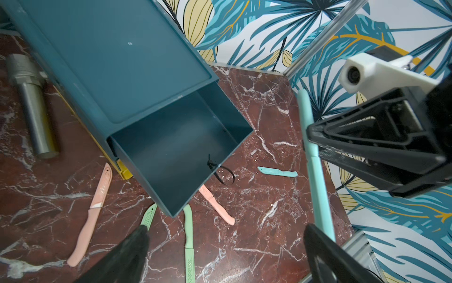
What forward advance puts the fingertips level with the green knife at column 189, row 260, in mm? Roughly 135 mm.
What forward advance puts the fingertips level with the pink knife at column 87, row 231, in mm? Roughly 126 mm.
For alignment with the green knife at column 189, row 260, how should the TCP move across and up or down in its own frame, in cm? Left by 7.9 cm and down by 28.5 cm.
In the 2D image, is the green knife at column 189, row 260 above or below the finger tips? Below.
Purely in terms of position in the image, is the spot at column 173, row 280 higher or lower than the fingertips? Lower.
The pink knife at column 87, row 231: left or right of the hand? Left.
